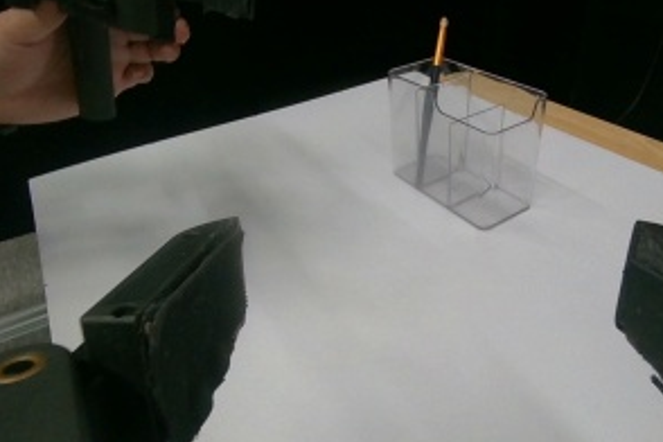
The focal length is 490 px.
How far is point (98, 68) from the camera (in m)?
0.330
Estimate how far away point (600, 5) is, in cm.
136.1
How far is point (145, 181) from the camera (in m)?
0.498
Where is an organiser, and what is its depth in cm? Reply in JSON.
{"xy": [465, 143], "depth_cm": 37.3}
